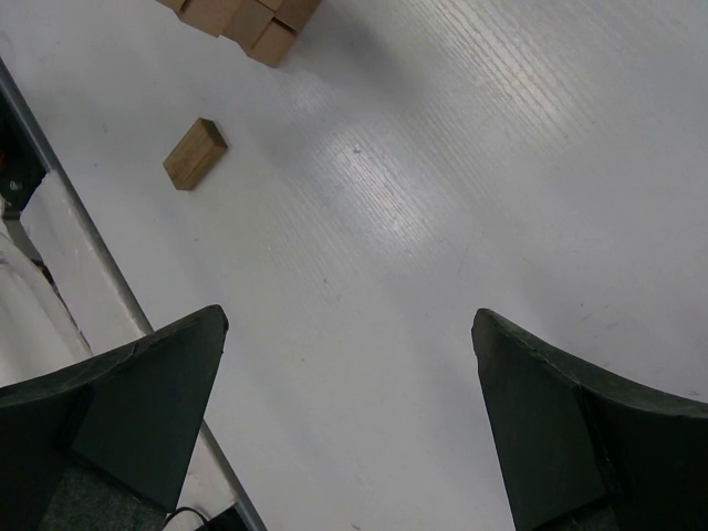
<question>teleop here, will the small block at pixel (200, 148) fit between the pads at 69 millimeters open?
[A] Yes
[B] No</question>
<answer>[A] Yes</answer>
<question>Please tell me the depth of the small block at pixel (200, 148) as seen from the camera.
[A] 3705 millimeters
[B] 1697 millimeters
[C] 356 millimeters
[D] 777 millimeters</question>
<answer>[C] 356 millimeters</answer>
